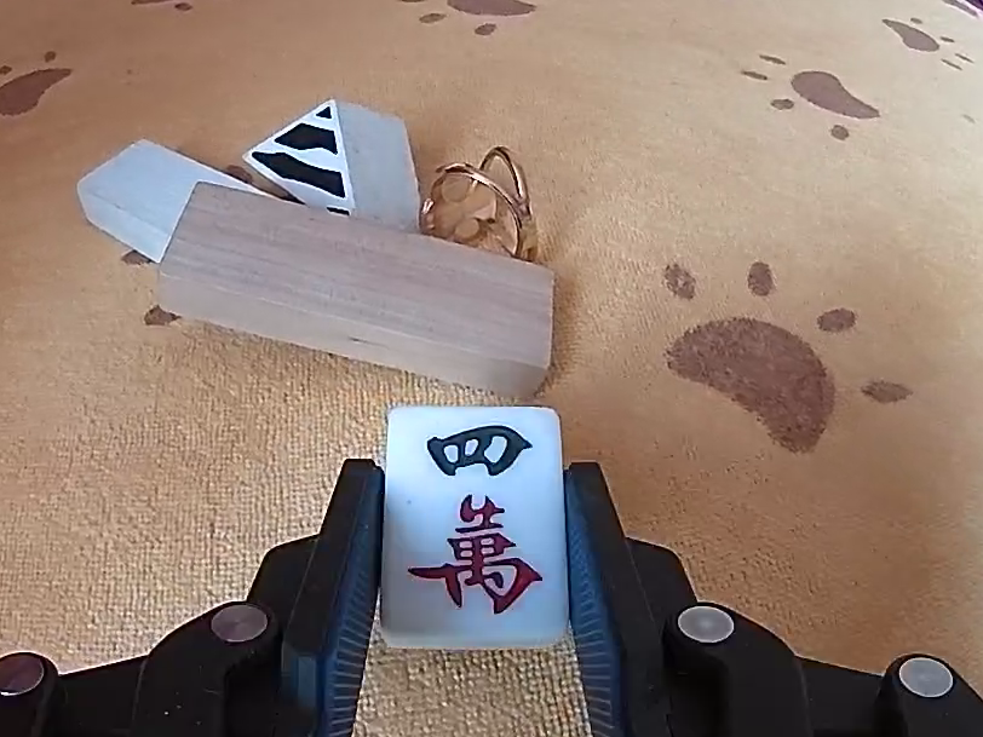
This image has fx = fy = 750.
Q1. If you push the long pale wooden block near <246, 262> toward the centre of the photo, on which side of it are you, left or right? Answer in JSON.
A1. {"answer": "left"}

Q2. In a top-to-bottom list of what's in the photo, would the white block near <475, 481> be placed after the long pale wooden block near <246, 262>? Answer in JSON.
A2. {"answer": "yes"}

Q3. Treating the picture as a map oriented with south at the top, which is further south: the long pale wooden block near <246, 262> or the white block near <475, 481>? Answer in JSON.
A3. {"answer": "the long pale wooden block"}

Q4. Between the long pale wooden block near <246, 262> and the white block near <475, 481>, which has the larger pixel column number, counting from the image's left edge: the long pale wooden block near <246, 262> or the white block near <475, 481>? Answer in JSON.
A4. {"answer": "the white block"}

